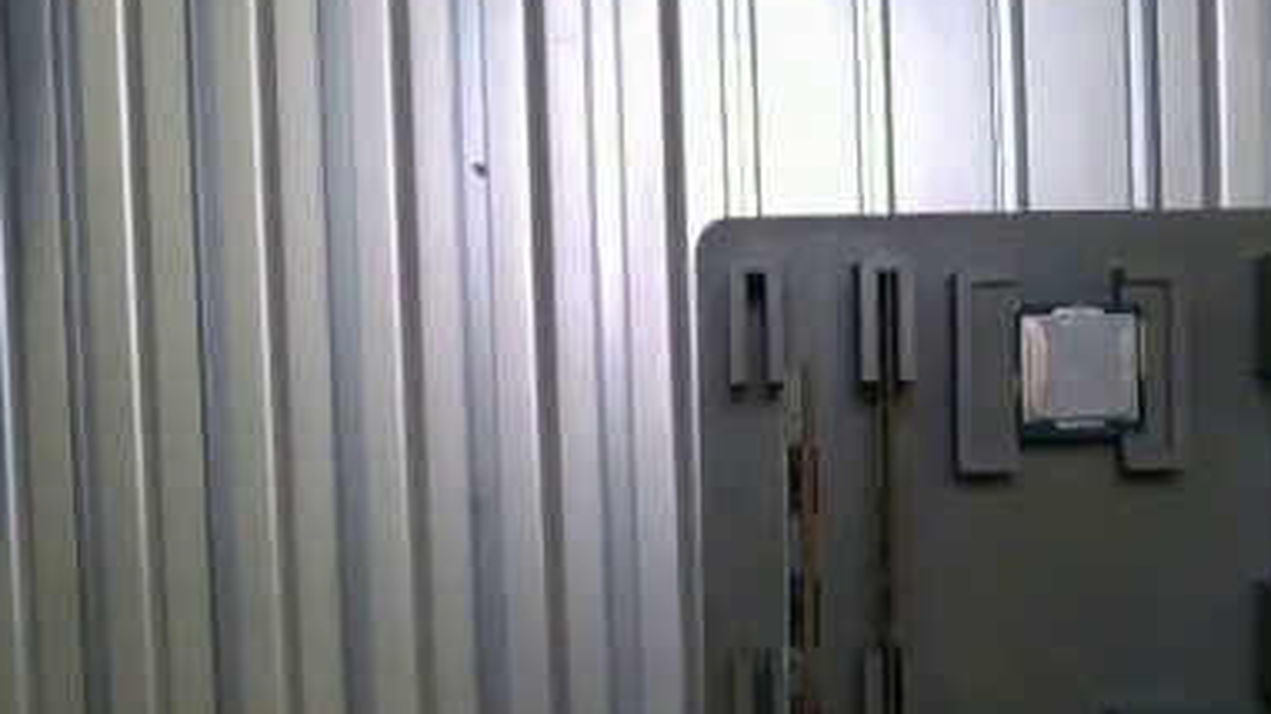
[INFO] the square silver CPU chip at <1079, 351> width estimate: 1.3 inches
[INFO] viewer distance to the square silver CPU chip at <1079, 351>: 14.4 inches
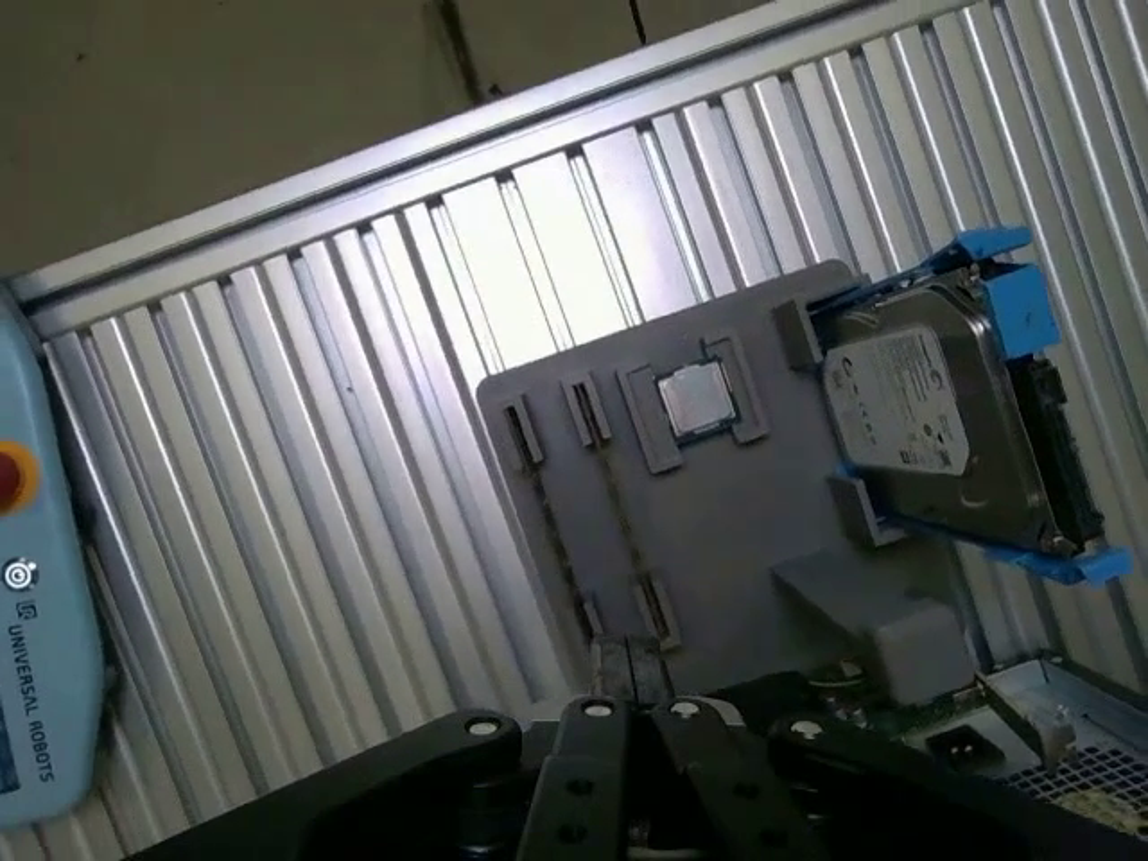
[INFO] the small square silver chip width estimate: 1.3 inches
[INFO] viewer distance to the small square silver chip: 14.1 inches
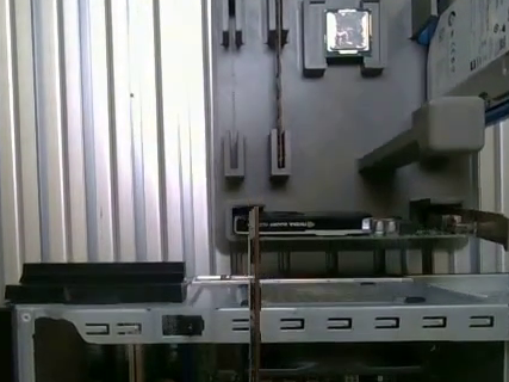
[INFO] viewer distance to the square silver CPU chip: 14.2 inches
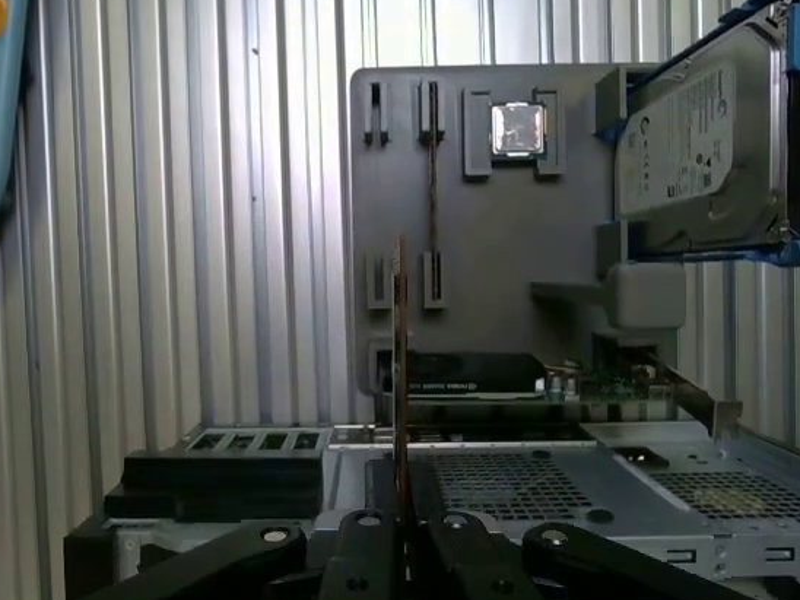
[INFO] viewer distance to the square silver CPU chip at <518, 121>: 14.3 inches
